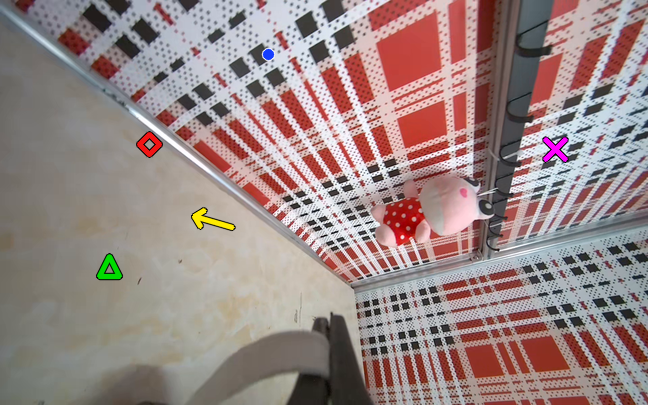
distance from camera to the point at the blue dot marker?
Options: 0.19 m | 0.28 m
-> 0.28 m
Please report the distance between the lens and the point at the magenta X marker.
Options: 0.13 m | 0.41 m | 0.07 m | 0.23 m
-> 0.41 m
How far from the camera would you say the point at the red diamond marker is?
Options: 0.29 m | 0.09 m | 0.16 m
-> 0.29 m
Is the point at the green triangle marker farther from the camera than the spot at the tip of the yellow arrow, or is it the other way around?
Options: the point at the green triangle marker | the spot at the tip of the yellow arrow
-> the spot at the tip of the yellow arrow
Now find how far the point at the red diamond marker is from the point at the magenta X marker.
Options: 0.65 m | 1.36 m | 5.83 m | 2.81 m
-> 0.65 m
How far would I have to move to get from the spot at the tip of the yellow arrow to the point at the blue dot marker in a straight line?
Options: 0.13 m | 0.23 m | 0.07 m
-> 0.23 m
